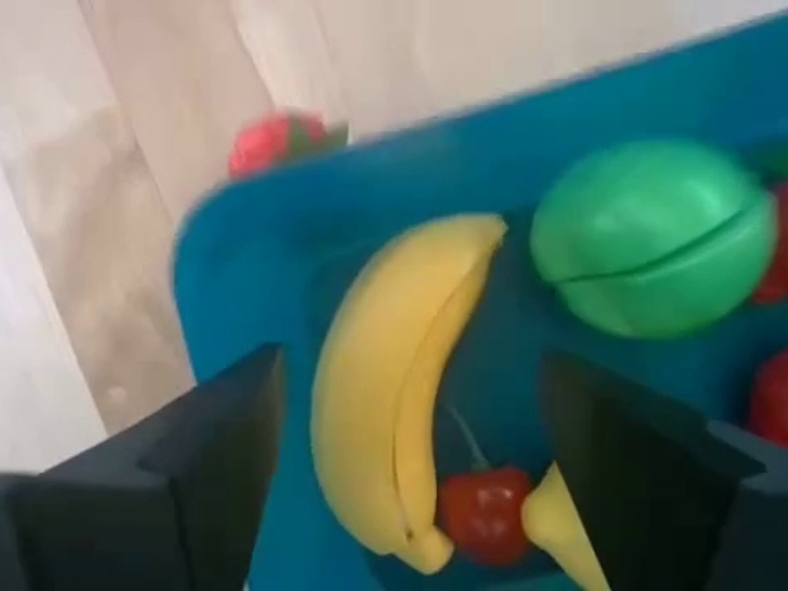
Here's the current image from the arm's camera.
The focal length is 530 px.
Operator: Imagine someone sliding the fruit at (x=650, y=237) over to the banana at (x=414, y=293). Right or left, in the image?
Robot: left
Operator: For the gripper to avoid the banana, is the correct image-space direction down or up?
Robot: down
